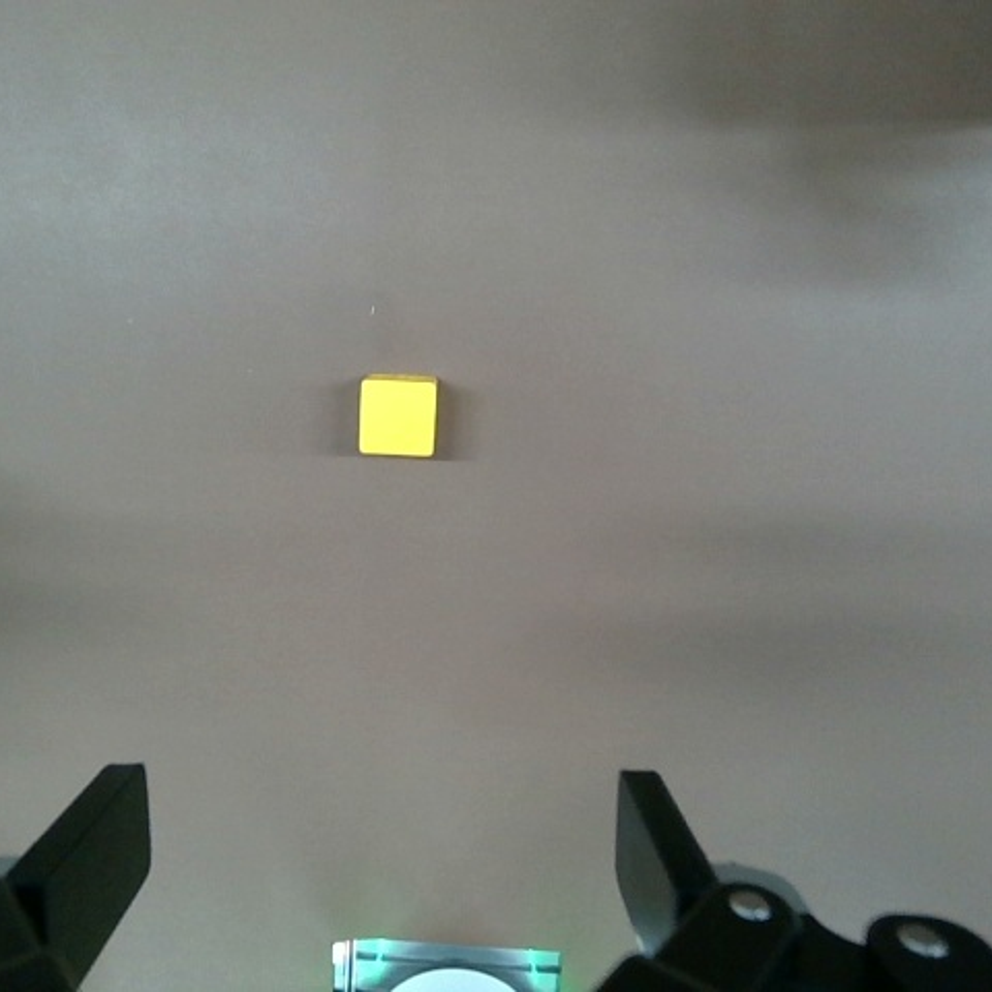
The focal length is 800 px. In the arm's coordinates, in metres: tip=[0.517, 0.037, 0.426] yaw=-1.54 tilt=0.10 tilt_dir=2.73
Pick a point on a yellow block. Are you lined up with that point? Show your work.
Yellow block: at (399, 404)
Spot straight below the gripper: (446, 461)
Error right in the picture ~ -0.030 m
Error up in the picture ~ 0.046 m
Picture right, in the arm's axes = (cos(yaw), sin(yaw)) = (cos(-1.54), sin(-1.54)) = (0.031, -1.000)
Picture up, in the arm's axes = (-sin(yaw), cos(yaw)) = (1.000, 0.031)
Move = error right * picture right + error up * picture up = -0.030 * (0.031, -1.000) + 0.046 * (1.000, 0.031) = (0.045, 0.031) m
Target = tip + move = (0.517, 0.037) + (0.045, 0.031) = (0.562, 0.068) m
Distance to move = sqrt(0.045**2 + 0.031**2) = 0.055 m
Lined up (within 0.02 m)? 0.055 >= 0.02, so no
